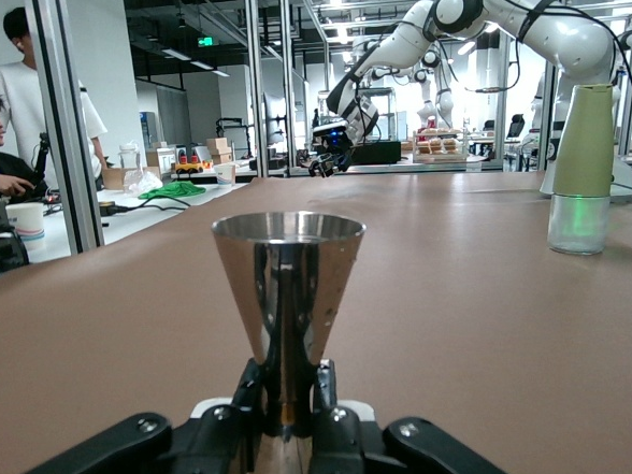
Input: depth of the shiny metal cone cup at x=287, y=293
A) 5.4 cm
B) 10.9 cm
Output: B) 10.9 cm
Input: depth of the surface at x=304, y=275
A) 10.8 cm
B) 20.8 cm
Output: A) 10.8 cm
Input: depth of the surface at x=389, y=389
A) 14.6 cm
B) 62.4 cm
C) 30.1 cm
Output: C) 30.1 cm
